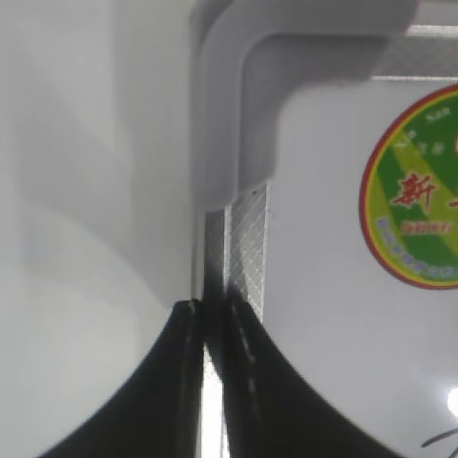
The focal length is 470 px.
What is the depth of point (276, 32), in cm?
10.0
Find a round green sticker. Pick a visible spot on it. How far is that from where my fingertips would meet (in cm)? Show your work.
Where the fingertips would meet: at (214, 352), depth ≈ 12.0 cm
Round green sticker: at (434, 205), depth ≈ 12.3 cm
Forward = object depth − fingertip depth = 12.3 − 12.0 = 0.3 cm
Right of the fingertips ≈ 5.7 cm
Down from the fingertips ≈ -3.7 cm
Distance = √(forward² + right² + down²) = √(0.3² + 5.7² + (-3.7)²) = 6.8 cm
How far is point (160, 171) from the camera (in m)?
0.116
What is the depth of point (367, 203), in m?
0.122
